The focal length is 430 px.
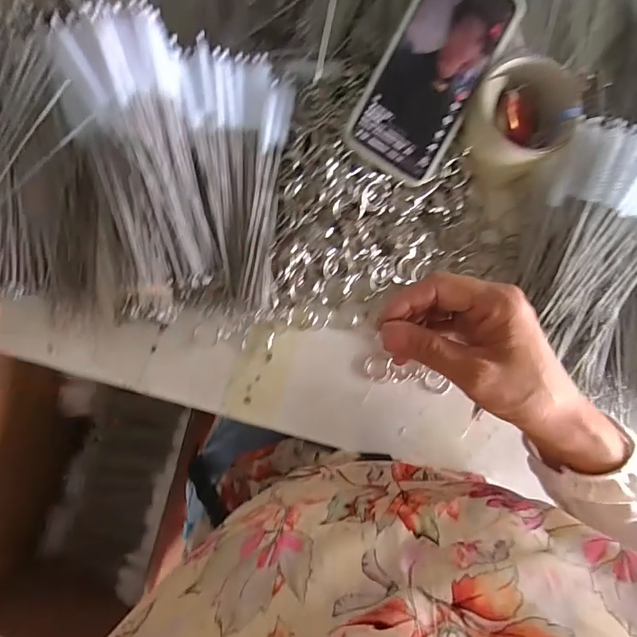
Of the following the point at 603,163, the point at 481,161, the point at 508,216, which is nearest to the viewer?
the point at 603,163

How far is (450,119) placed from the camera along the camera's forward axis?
0.336m

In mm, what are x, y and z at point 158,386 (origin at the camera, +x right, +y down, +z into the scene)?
(-139, 58, 382)

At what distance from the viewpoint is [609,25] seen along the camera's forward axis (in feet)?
1.264

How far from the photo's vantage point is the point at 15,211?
1.184 feet

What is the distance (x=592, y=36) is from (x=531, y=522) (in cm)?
42.5

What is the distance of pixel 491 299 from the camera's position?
22.8 cm

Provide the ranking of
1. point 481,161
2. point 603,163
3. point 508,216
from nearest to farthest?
point 603,163
point 481,161
point 508,216

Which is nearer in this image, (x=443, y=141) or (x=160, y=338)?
(x=443, y=141)

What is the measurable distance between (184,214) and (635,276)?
37.7 centimetres

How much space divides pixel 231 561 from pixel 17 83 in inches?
16.00

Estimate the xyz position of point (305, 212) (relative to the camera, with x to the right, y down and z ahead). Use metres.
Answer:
(-0.010, -0.090, 0.360)

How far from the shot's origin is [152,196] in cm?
33.6

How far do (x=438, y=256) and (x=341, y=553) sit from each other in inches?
10.08

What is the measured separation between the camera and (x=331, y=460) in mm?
366

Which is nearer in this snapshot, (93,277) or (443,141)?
(443,141)

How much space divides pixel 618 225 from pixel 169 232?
357mm

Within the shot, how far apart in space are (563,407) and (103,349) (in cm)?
35.4

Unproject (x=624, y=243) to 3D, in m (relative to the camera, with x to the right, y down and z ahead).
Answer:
(0.248, -0.061, 0.333)

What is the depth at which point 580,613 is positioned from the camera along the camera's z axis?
7.62 inches

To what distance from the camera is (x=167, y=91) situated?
1.061ft

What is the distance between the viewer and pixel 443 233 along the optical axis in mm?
379

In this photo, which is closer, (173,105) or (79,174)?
(173,105)
